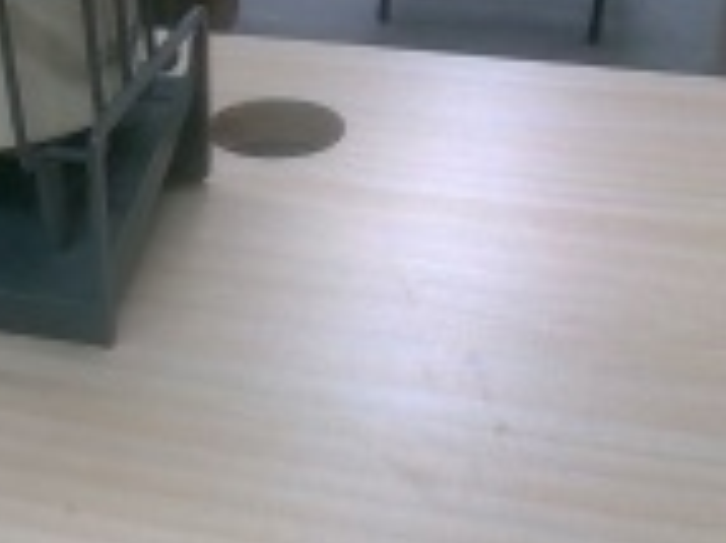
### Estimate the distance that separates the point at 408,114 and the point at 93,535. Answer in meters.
0.232 meters

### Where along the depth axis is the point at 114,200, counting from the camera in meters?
0.301 meters

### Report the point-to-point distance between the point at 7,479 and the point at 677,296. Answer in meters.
0.191 meters

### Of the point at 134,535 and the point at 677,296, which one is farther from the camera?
the point at 677,296

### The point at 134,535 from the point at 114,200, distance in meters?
0.104 meters

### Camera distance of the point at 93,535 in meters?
0.233 meters

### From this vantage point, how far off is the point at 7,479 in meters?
0.246 meters

